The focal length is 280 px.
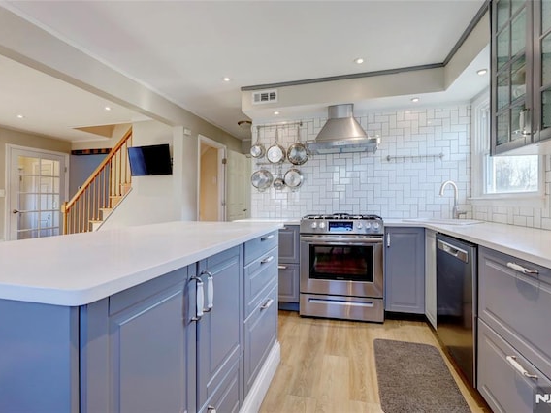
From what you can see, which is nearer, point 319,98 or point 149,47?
point 149,47

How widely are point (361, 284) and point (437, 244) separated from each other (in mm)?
825

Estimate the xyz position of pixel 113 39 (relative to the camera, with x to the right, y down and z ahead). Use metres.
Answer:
(-1.37, -1.42, 2.38)

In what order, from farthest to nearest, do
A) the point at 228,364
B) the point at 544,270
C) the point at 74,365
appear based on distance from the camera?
the point at 228,364, the point at 544,270, the point at 74,365

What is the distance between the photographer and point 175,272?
0.89 m

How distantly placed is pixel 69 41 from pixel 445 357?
3928mm

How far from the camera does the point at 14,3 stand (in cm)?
194

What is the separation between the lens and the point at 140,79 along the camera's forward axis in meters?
3.14

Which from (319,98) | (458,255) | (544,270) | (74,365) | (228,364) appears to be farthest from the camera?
(319,98)

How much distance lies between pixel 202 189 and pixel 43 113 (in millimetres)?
2723

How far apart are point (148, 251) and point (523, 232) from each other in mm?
2167

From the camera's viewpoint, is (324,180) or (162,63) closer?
(162,63)

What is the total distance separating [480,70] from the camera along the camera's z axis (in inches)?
89.1

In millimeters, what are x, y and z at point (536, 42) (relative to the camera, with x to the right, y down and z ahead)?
(1312, -824, 1336)

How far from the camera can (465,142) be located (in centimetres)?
300

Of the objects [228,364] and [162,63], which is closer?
[228,364]

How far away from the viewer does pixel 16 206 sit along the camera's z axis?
5.39 metres

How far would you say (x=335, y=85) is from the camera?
120 inches

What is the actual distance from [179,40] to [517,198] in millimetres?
3042

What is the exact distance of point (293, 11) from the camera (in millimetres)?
2006

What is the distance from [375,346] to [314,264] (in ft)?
3.04

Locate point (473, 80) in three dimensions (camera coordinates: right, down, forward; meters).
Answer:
(1.82, -1.15, 2.46)

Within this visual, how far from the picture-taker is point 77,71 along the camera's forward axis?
8.01 ft
